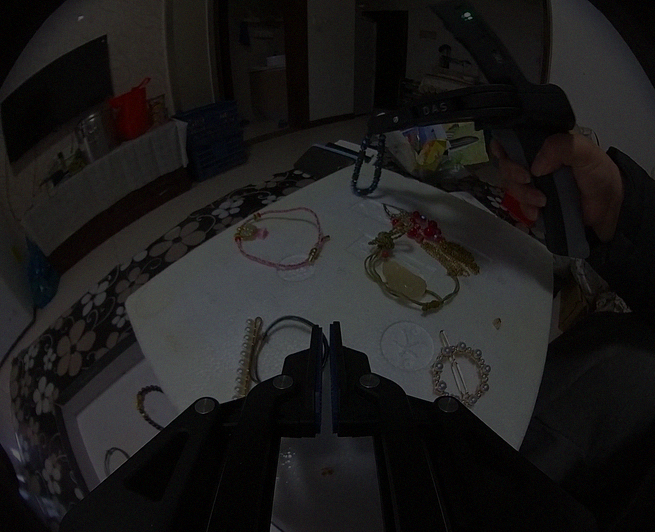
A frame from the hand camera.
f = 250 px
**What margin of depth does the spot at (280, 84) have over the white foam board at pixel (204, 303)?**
6.9ft.

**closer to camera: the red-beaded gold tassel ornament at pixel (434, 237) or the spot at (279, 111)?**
The red-beaded gold tassel ornament at pixel (434, 237).

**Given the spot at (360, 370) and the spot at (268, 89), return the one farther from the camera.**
The spot at (268, 89).

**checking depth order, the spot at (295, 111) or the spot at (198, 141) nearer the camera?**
The spot at (198, 141).

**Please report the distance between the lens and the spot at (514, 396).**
0.4ft.

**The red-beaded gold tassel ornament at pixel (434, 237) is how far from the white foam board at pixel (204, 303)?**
0.6ft.

